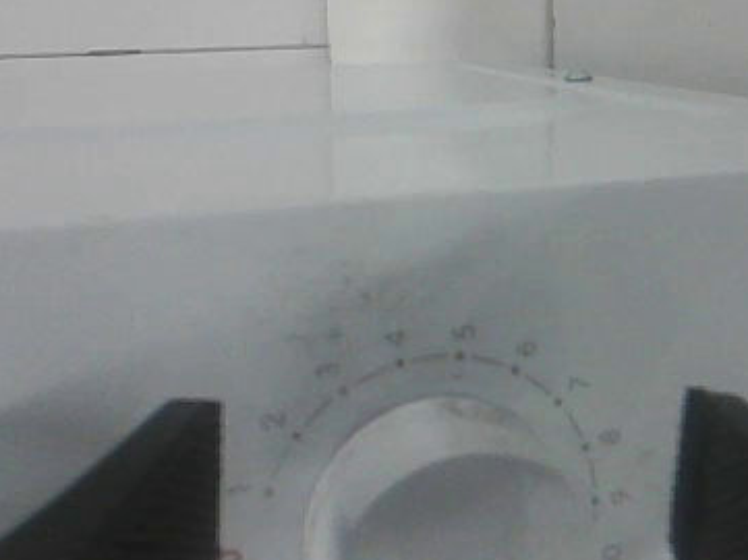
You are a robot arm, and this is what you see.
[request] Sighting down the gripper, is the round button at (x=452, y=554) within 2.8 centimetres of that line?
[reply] yes
